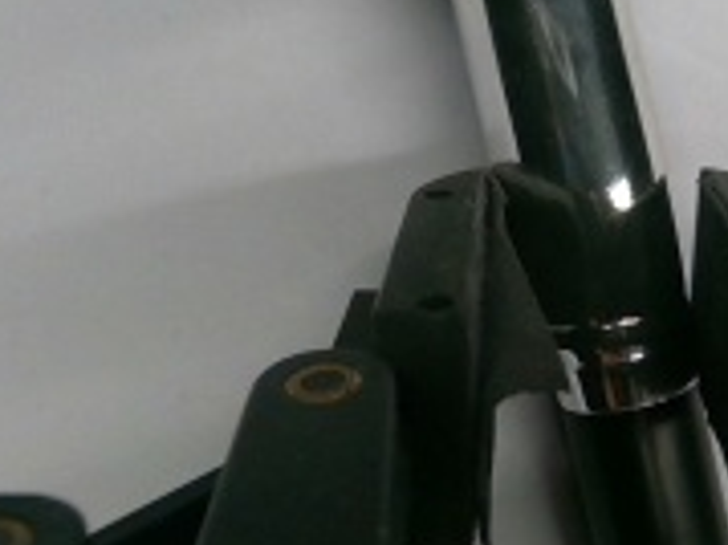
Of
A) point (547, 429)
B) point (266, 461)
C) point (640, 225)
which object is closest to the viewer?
point (266, 461)

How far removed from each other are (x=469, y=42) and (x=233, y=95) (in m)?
0.03

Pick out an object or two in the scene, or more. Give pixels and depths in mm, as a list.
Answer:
- makeup brush (542, 22): 81 mm

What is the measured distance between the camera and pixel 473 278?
0.07 meters

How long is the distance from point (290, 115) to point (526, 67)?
36 millimetres

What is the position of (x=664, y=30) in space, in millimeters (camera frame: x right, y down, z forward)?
(40, -32, 110)

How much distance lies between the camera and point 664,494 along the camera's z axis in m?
0.09

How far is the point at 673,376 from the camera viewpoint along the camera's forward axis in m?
0.09

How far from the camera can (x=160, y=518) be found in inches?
2.69

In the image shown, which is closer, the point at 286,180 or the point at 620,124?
the point at 620,124

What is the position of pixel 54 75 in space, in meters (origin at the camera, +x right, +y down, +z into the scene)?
(-0.036, -0.023, 0.108)

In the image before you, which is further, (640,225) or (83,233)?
(83,233)

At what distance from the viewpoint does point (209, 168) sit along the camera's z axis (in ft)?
0.36

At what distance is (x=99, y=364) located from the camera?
11.0 cm

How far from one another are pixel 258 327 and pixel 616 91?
5.2 cm

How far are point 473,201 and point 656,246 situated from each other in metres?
0.02

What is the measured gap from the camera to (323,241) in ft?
0.36

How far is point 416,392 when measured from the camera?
0.07 meters
